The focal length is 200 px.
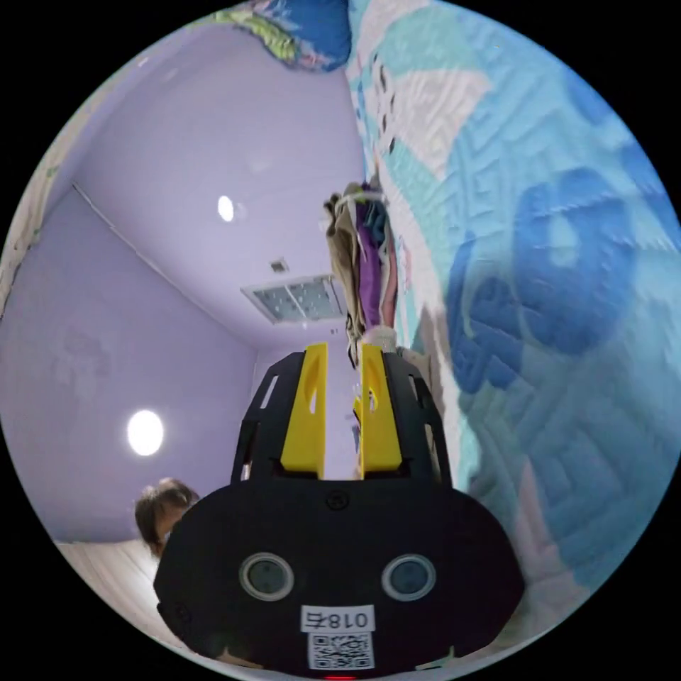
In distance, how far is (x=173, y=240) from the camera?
1126 millimetres

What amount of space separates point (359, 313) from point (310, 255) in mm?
1130

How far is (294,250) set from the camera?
141.8 cm

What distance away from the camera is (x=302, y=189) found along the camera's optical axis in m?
0.94

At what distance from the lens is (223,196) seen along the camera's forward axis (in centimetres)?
90.7

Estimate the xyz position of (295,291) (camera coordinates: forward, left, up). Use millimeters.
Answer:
(1950, 454, 554)

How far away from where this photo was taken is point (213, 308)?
2.06 meters

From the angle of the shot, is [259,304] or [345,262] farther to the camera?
[259,304]

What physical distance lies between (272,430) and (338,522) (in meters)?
0.04

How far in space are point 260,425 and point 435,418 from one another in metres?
0.07

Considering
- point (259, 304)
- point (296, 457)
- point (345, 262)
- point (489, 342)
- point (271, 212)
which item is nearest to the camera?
point (296, 457)

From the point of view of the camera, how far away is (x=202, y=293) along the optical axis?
179.0cm

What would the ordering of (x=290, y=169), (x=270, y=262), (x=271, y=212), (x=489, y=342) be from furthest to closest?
(x=270, y=262) → (x=271, y=212) → (x=290, y=169) → (x=489, y=342)

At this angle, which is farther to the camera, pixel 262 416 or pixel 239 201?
pixel 239 201

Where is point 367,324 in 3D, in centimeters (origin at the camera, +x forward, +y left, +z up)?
(57.7, -7.8, 6.5)

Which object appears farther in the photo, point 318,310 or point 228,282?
point 318,310

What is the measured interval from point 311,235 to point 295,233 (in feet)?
0.37

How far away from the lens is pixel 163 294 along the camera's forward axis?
1.56 m

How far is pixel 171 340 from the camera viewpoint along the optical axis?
170.7 centimetres

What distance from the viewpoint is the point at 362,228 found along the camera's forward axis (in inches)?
15.00

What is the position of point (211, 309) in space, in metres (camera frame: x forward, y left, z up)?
(2.074, 1.528, 0.441)

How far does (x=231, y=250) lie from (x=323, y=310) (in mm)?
1205

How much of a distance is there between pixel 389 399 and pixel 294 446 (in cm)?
4.2
